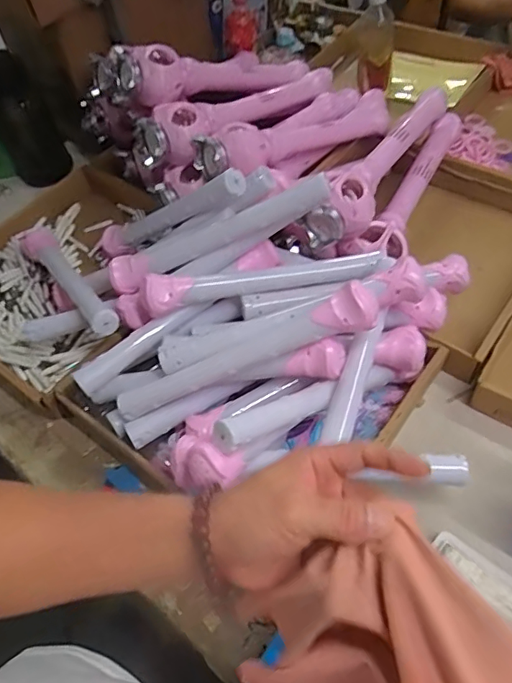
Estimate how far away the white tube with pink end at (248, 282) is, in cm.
63.1
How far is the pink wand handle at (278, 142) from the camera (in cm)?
84.7
